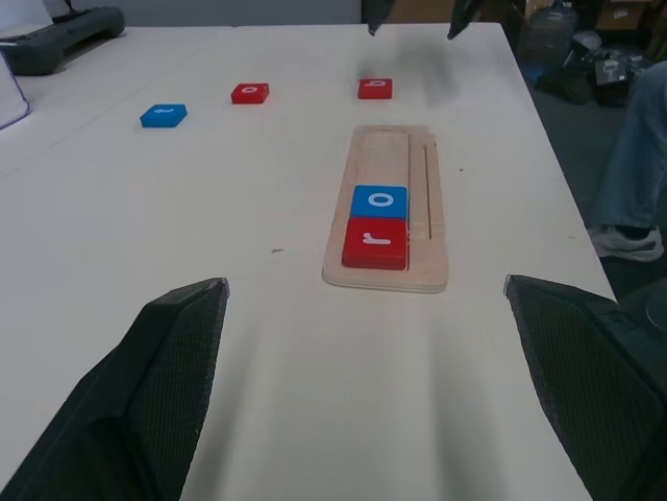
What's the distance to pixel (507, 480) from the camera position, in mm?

148 mm.

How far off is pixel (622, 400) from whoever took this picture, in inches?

2.5 in.

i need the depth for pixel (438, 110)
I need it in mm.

397 mm.

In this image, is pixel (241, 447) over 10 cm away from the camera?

Yes.

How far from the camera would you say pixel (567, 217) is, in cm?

26.3 cm.

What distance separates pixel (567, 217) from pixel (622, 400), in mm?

229 mm.

